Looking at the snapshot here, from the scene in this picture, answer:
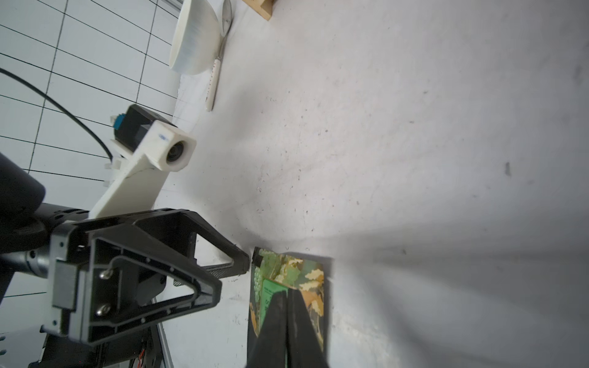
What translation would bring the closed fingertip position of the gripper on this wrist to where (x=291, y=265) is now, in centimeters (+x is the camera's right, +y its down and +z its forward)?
(0.3, 0.1, 4.7)

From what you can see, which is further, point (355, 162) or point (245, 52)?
point (245, 52)

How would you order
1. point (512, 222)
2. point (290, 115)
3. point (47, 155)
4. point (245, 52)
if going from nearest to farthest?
point (512, 222) → point (290, 115) → point (245, 52) → point (47, 155)

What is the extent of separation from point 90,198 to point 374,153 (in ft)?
2.419

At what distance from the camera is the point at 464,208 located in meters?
0.080

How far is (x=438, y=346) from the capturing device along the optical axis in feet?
0.262

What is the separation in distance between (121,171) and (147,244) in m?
0.058

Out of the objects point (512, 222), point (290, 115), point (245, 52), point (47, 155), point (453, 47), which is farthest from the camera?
point (47, 155)

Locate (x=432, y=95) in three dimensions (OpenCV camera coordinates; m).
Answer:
(0.068, -0.038, 0.095)

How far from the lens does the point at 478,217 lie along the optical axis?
0.077 metres

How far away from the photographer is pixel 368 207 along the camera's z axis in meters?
0.110

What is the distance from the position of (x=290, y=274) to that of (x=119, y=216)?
0.423 ft

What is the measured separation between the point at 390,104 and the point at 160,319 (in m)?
0.188

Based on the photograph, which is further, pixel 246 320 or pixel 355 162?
pixel 246 320

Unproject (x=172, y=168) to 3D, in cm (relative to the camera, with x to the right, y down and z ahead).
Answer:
(-9.1, -1.2, 16.5)

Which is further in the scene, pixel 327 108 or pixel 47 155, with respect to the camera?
pixel 47 155

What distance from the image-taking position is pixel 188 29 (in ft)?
0.971

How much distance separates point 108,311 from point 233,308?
9.8cm

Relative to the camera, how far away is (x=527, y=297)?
0.215 feet

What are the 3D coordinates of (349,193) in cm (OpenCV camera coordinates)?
(3.7, 0.5, 12.0)

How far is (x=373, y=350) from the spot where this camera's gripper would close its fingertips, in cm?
4.7

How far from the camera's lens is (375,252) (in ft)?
0.341

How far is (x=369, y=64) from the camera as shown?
12.3 centimetres

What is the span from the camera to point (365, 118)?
11.9 centimetres

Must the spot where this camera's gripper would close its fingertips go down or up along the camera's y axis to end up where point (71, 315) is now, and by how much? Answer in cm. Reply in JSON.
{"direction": "down", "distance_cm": 2.2}

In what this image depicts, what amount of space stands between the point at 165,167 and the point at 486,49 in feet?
0.634

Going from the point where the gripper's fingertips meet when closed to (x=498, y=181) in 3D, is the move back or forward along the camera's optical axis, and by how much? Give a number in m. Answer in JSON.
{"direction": "back", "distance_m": 0.021}
